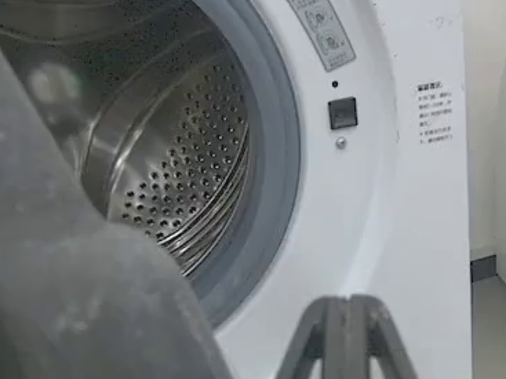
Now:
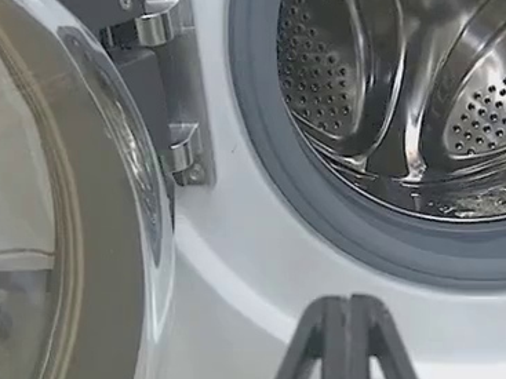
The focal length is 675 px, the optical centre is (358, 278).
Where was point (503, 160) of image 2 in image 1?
[165, 248]
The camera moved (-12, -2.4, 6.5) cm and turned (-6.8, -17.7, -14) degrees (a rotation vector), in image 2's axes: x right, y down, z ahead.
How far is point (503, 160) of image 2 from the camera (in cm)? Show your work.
In image 1: (165, 248)
Lens distortion: small
Without the rotation = (165, 248) rotated by (6.8, 17.7, 14) degrees = (398, 150)
Parallax in x = 398 − 503 = -105 px
Pixels from centre = 398 − 358 = 40 px
Depth = (focal length × move right − pixels from centre × move ahead) ÷ parallax = (675 × (-12) − 40 × 6.5) ÷ (-105) = (-8100 − 260) ÷ (-105) = -8360 ÷ (-105) = 79.6 cm
